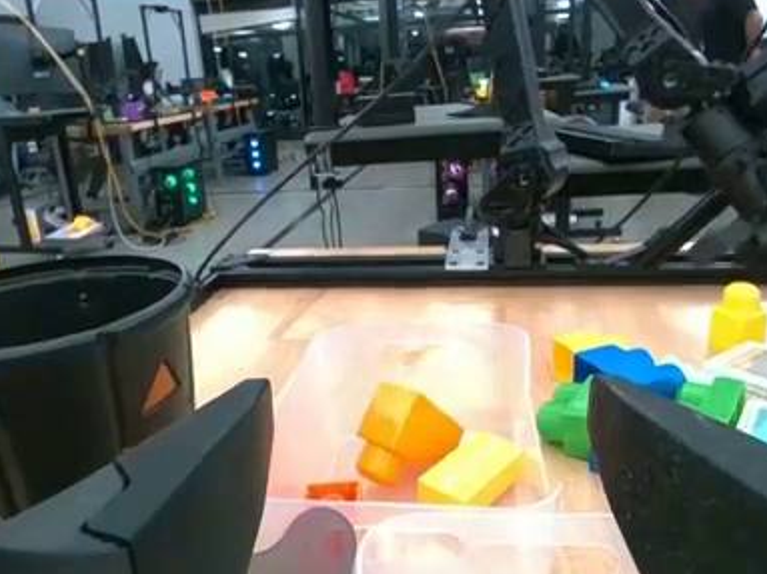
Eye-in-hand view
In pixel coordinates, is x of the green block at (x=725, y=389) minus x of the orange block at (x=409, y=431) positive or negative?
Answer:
Positive.
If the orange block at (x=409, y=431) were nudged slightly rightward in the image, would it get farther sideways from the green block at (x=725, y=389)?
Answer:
No.
